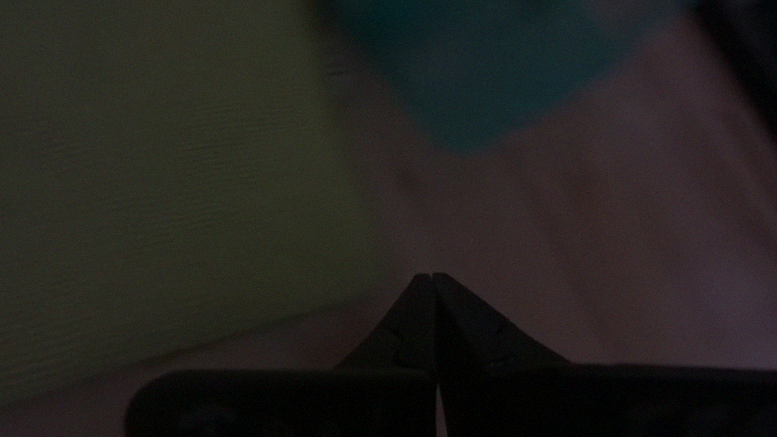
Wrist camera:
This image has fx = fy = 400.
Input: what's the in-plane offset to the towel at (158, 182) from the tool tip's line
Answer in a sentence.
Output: Lining up the fingers on the towel at (158, 182) means moving them 8.3 cm to the left and 2.4 cm up.
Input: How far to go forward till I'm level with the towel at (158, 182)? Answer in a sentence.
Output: In the gripper's forward direction, the gap from the tips to the towel at (158, 182) measures 2.3 cm.
